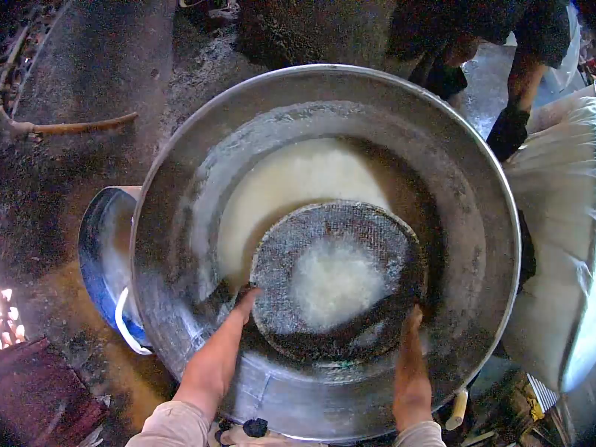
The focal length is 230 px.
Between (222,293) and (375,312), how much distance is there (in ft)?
1.67

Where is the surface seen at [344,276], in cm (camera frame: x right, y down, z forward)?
(14.8, 16.7, 71.2)

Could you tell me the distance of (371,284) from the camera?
0.70m

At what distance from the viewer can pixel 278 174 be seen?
2.348 feet

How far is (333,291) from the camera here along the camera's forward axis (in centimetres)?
72.5

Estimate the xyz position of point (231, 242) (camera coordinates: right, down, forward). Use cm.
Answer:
(-23.4, 6.6, 78.2)

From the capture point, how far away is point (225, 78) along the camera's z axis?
1044 mm

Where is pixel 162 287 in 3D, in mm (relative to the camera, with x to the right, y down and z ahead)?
(-308, 145, 444)

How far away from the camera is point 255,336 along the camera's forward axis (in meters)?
0.66

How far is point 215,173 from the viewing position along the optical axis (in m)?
0.53

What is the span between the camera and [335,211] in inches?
25.72

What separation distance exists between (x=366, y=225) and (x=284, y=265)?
0.28 m

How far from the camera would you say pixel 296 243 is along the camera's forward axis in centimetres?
70.1

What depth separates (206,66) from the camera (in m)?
1.02

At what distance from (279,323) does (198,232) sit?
39.2cm
